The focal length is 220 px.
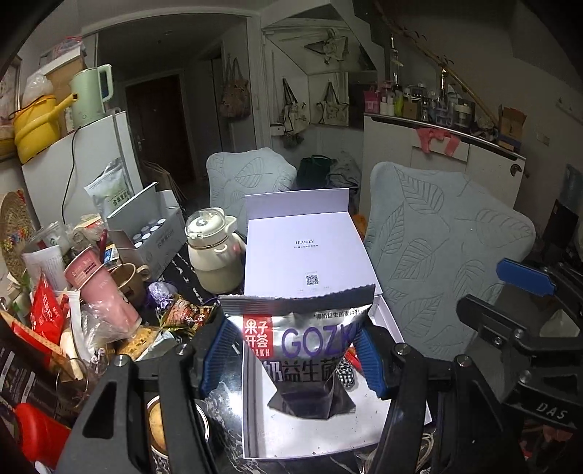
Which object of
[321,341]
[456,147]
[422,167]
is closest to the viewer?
[321,341]

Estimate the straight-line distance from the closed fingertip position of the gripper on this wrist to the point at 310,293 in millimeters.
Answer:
221

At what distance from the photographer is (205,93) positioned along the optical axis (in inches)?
95.06

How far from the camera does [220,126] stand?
8.408 feet

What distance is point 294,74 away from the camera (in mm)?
1625

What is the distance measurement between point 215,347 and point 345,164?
2.076 metres

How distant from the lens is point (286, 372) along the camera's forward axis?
0.091 metres

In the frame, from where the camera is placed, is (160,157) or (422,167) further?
(160,157)

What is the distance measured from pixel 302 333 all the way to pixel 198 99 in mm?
3585

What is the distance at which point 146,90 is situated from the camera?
7.360 ft

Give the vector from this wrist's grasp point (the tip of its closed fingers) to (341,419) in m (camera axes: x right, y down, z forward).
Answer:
(0.069, 0.196, 0.097)

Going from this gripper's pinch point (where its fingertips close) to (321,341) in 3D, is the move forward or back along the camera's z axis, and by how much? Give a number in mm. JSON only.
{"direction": "back", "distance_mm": 40}

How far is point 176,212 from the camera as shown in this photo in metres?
0.551

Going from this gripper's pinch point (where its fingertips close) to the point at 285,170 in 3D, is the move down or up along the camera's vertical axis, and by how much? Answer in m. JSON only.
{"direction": "up", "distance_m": 0.202}

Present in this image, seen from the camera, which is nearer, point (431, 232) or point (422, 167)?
point (431, 232)

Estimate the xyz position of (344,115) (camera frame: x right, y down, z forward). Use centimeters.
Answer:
(60.2, -145.9, 212.7)

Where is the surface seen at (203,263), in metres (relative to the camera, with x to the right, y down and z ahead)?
(-0.155, 0.031, 0.377)

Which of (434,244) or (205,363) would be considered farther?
(434,244)

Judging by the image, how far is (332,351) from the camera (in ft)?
0.292

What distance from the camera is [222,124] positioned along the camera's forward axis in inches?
99.52

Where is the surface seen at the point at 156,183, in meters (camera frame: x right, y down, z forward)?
(-0.379, -0.176, 0.531)

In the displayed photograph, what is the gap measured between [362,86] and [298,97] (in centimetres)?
81.2

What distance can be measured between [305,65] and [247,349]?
2335 mm

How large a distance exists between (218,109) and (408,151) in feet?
7.850

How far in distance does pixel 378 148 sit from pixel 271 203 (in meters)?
1.318

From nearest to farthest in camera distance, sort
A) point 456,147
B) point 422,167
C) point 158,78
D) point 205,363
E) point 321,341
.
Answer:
point 205,363
point 321,341
point 456,147
point 422,167
point 158,78

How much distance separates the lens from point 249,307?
0.096m
